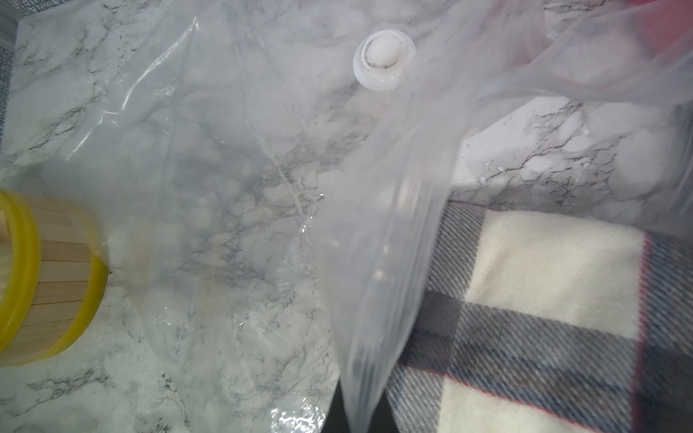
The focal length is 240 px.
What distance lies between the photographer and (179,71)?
10.80 inches

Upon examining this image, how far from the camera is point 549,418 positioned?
108 mm

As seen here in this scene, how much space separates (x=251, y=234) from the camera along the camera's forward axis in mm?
232

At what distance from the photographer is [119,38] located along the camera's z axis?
313 millimetres

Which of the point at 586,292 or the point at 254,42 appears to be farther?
the point at 254,42

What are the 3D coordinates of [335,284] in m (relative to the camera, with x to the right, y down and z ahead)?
(-0.013, 0.054, 0.212)

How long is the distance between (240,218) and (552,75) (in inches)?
12.06

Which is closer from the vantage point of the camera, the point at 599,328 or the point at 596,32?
the point at 599,328

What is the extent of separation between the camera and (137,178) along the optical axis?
266 millimetres

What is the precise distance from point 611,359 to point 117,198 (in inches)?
16.25

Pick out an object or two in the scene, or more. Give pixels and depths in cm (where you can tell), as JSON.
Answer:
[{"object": "yellow steamer basket", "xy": [37, 281]}, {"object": "white valve", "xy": [384, 59], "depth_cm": 22.6}, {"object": "scarf", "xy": [544, 299], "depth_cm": 12.1}]

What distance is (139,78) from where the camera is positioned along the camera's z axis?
0.29m

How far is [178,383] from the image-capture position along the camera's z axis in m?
0.23

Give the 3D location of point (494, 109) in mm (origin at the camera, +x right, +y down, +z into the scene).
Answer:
(127, -89, 213)

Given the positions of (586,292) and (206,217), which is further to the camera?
(206,217)

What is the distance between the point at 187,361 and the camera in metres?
0.23

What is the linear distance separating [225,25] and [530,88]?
12.51 inches

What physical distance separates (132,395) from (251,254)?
0.17 metres
